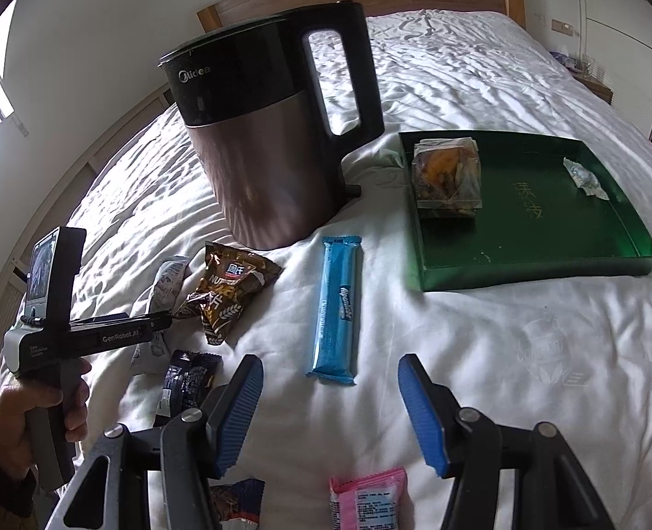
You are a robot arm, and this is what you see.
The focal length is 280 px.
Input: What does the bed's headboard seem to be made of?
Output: Wood
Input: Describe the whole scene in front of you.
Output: You are looking at a bed with a rumpled sheet, where a large electric kettle stands near a shallow tray holding a couple of small wrapped items. Several snack packets are scattered on the sheet between the kettle and your gripper jaws. On the left, a hand is holding a dark handheld device with a small screen.
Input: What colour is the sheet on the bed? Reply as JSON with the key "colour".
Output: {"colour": "white"}
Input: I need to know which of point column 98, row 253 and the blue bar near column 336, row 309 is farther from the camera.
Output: Point column 98, row 253.
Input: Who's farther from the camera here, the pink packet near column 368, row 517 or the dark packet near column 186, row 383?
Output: The dark packet.
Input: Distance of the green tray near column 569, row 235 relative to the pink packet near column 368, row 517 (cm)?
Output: 31.4 centimetres.
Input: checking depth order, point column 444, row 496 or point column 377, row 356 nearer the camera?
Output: Point column 444, row 496.
